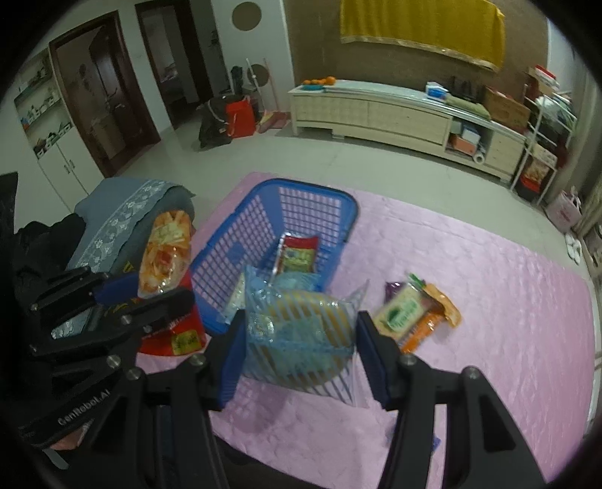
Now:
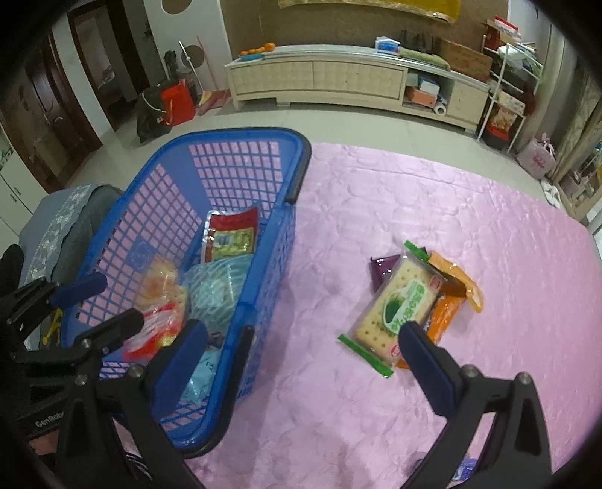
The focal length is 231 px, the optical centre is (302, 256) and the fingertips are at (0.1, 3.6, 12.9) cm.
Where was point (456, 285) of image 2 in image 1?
[439, 307]
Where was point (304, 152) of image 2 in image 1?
[357, 211]
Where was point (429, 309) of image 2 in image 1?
[418, 319]
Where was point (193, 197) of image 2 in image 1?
[274, 220]
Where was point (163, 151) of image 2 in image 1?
[261, 186]
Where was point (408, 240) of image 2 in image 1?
[413, 274]
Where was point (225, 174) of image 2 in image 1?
[300, 211]
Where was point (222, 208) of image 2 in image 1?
[292, 232]
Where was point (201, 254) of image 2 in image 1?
[276, 261]
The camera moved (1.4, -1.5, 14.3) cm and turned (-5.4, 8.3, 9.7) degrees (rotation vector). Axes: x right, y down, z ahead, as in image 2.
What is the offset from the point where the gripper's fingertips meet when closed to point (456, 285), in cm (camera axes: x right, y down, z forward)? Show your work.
In image 1: (439, 307)
Lens distortion: too large to triangulate
Depth ≈ 21.1 cm
Right of the camera ≈ 16.9 cm
Down from the camera ≈ 3.3 cm
From the fingertips = (right, down, depth) − fingertips = (16.9, 3.3, 21.1) − (0.1, 3.6, 12.9) = (16.8, -0.3, 8.2) cm
Would closing now pinch that exact spot? no
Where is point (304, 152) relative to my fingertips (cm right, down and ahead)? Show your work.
In image 1: (357, 211)
Lens distortion: too large to triangulate
Depth ≈ 17.4 cm
Right of the camera ≈ 0.2 cm
Down from the camera ≈ -8.4 cm
From the fingertips = (right, down, depth) − fingertips = (0.2, -8.4, 17.4) − (0.1, 3.6, 12.9) = (0.1, -12.0, 4.5) cm
Would closing now pinch that exact spot? no
